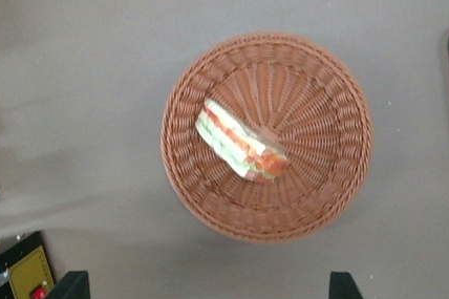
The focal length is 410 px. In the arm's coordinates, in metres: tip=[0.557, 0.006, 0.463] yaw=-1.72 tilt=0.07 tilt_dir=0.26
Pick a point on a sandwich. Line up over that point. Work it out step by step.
Sandwich: pixel (240, 140)
Where the gripper would land: (239, 161)
Error right in the picture ≈ 0.002 m
Error up in the picture ≈ 0.026 m
Picture right, in the arm's axes = (cos(yaw), sin(yaw)) = (cos(-1.72), sin(-1.72)) = (-0.149, -0.989)
Picture up, in the arm's axes = (-sin(yaw), cos(yaw)) = (0.989, -0.149)
Move = error right × picture right + error up × picture up = 0.002 × (-0.149, -0.989) + 0.026 × (0.989, -0.149) = (0.025, -0.006) m
New position = tip + move = (0.557, 0.006) + (0.025, -0.006) = (0.582, 0.000) m
Length of the move = √(0.025² + (-0.006)²) = 0.026 m
Lined up to begin with (within 0.02 m)? 0.026 ≥ 0.02, so no
